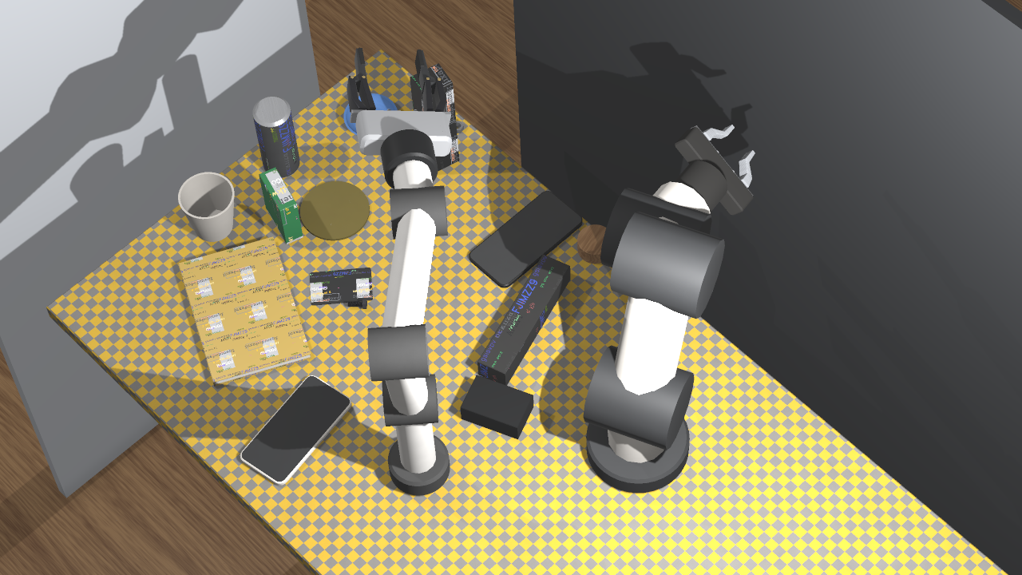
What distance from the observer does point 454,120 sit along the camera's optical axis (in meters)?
3.443

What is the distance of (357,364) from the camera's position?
11.022ft

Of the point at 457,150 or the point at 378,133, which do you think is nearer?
the point at 378,133

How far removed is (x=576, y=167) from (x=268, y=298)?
0.837 meters

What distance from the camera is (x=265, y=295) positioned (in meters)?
3.408

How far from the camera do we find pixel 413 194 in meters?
2.992

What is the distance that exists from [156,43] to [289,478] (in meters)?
0.712

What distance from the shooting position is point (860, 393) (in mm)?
3812

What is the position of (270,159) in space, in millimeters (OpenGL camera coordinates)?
(-340, 181, -3483)

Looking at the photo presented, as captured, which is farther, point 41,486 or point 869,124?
point 41,486

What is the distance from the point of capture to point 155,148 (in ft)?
12.261

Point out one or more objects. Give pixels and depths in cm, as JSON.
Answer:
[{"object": "cylinder", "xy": [591, 243], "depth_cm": 342.0}, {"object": "box", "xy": [497, 406], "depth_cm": 328.0}]

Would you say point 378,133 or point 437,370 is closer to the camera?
point 378,133

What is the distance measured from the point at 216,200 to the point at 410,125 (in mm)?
481

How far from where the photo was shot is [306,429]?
10.826 feet

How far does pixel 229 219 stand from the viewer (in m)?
3.440

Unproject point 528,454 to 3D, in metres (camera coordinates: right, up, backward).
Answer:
(0.023, -0.223, -3.278)

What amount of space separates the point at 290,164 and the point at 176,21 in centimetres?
28.0
